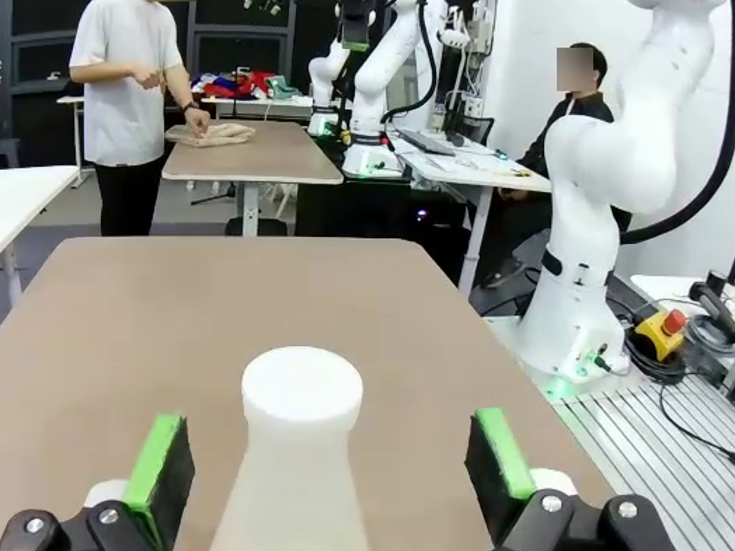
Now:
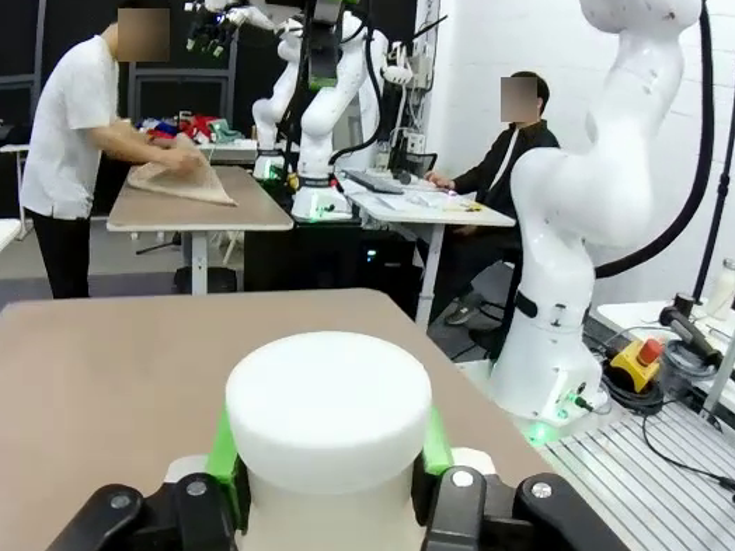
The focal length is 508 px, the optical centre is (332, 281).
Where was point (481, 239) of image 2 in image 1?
[531, 204]
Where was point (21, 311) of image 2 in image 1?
[74, 250]
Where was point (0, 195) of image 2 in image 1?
[58, 145]
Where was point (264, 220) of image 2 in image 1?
[315, 174]
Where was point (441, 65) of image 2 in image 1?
[501, 30]
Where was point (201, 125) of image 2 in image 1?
[258, 81]
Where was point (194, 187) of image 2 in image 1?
[248, 140]
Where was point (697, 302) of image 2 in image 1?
[732, 282]
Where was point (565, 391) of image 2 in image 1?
[586, 350]
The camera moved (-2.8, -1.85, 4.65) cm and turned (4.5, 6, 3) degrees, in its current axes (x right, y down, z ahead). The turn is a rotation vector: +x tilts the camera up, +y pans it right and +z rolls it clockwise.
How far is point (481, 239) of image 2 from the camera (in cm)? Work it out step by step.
Match in image 1: (531, 204)
Lens distortion: too large to triangulate
Estimated depth ≈ 221.6 cm
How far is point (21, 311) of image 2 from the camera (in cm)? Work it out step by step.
Match in image 1: (74, 250)
Lens distortion: too large to triangulate
Estimated depth ≈ 63.9 cm
